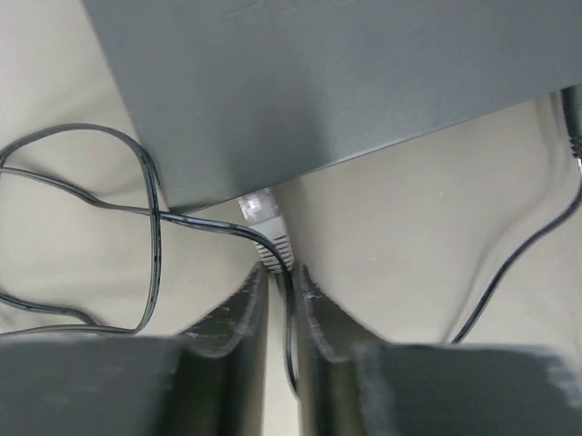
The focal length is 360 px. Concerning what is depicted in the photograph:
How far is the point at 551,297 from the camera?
0.15 m

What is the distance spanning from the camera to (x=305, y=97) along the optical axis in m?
0.12

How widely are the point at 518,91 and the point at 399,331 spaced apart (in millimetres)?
105

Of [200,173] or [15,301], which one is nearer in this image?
[200,173]

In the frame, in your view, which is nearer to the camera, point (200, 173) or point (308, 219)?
point (200, 173)

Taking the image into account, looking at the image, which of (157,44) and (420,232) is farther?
(420,232)

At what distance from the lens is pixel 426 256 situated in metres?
0.15

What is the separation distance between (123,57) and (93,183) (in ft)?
0.19

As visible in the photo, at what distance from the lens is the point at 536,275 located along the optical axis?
153mm

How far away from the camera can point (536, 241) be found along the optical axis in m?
0.15

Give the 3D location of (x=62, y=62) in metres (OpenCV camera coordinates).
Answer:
(-0.091, -0.063, 0.140)

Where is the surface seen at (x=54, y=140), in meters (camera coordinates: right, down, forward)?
(-0.098, -0.034, 0.146)

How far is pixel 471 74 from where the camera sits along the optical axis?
11.2 cm

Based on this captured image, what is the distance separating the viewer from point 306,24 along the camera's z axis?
0.11 meters

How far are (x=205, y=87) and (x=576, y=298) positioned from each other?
0.578ft

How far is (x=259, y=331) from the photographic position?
0.09 meters

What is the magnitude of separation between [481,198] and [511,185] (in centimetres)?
1.3

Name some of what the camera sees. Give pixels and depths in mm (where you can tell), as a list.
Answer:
- dark grey switch (318, 82): 115 mm
- thin black cable (289, 332)
- light grey plug (264, 218): 132 mm
